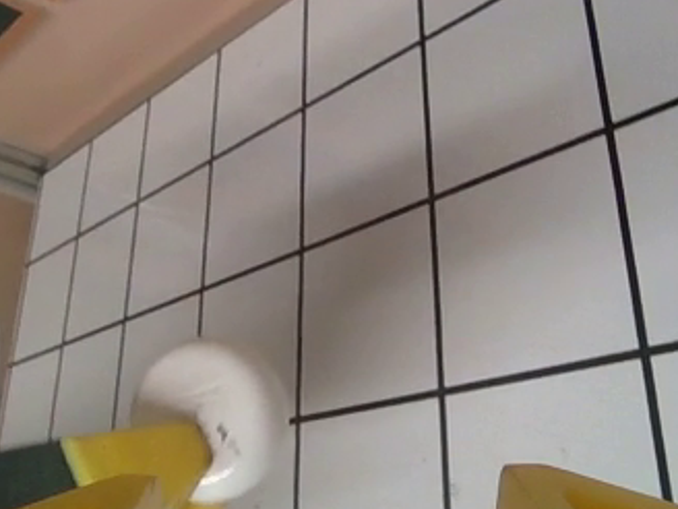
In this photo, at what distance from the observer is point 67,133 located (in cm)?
84.4

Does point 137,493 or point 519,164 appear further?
point 519,164

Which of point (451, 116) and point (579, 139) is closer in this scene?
point (579, 139)

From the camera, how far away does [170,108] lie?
0.67m

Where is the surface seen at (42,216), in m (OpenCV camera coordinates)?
(-0.296, -0.038, 0.802)

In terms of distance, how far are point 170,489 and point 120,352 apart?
1.324 ft

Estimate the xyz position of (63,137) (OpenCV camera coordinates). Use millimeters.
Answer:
(-294, -125, 853)

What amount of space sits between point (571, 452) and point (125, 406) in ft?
1.17

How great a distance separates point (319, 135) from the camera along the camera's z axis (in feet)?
1.67

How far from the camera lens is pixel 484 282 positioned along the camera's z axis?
1.268ft

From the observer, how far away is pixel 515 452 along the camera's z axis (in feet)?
1.15

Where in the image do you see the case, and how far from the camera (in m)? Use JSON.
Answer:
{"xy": [207, 412], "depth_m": 0.244}

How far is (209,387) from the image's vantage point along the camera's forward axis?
0.25 m

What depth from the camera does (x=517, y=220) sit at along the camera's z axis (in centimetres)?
38.2

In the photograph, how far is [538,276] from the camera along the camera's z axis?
36.6cm

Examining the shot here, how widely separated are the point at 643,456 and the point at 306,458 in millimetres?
187

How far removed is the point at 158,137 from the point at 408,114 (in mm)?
284

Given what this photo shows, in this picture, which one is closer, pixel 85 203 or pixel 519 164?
pixel 519 164
